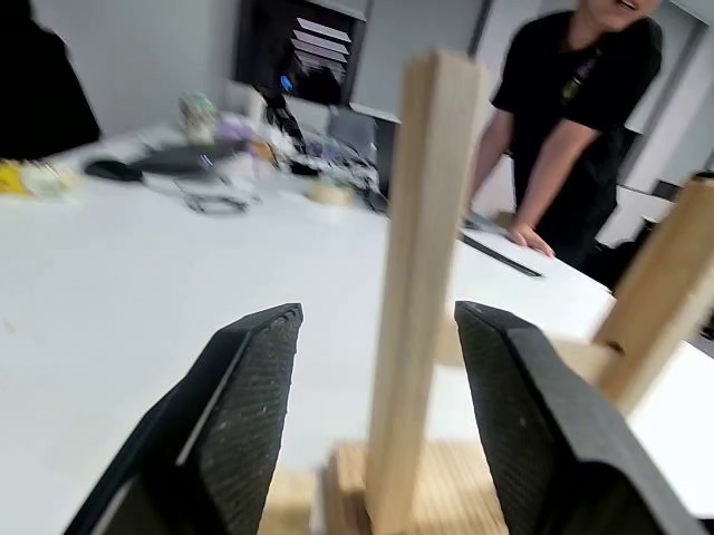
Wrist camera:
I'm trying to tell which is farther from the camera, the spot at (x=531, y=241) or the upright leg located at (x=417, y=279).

The spot at (x=531, y=241)

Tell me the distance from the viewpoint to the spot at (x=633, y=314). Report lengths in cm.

Approximately 17.5 cm

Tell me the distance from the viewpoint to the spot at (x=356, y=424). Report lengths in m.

Approximately 0.265 m

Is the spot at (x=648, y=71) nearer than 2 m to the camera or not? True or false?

True

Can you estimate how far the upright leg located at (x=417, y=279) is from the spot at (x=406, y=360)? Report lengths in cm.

Approximately 3.4 cm

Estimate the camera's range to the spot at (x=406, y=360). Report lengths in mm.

Approximately 134 mm

